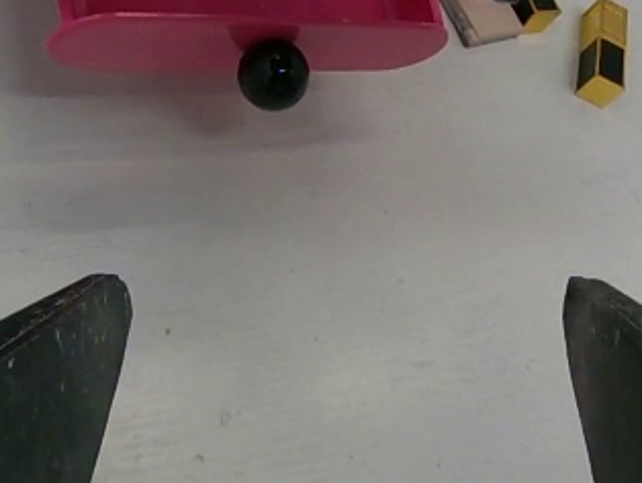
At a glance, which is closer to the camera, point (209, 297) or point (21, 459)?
point (21, 459)

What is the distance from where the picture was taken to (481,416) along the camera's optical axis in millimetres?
398

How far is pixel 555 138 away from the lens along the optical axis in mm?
490

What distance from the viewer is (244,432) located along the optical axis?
1.160 ft

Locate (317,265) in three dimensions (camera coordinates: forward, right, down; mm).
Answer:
(397, -1, 11)

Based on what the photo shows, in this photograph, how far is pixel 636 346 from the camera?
0.106 metres

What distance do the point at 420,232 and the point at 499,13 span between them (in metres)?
0.171

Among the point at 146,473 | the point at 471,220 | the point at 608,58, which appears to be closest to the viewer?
the point at 146,473

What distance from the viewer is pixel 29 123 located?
372 mm

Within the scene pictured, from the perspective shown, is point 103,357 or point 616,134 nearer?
point 103,357

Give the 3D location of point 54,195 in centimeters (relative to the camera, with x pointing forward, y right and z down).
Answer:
(36.3, -11.8, -2.1)

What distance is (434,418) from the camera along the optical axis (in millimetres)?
388

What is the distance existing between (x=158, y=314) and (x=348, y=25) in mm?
150

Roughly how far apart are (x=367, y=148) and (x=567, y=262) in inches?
5.27

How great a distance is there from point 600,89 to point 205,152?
264 mm

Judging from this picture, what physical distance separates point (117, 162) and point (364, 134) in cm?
13.4

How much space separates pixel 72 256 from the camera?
35.6 cm

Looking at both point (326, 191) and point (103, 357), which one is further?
point (326, 191)

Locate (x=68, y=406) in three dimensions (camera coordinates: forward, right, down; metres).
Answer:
(0.127, -0.039, 0.025)

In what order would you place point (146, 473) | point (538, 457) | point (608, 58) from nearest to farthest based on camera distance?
point (146, 473) → point (538, 457) → point (608, 58)

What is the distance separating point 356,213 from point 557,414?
14.7cm

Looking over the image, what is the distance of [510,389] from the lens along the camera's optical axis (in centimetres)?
40.9

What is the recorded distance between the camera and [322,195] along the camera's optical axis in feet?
1.355
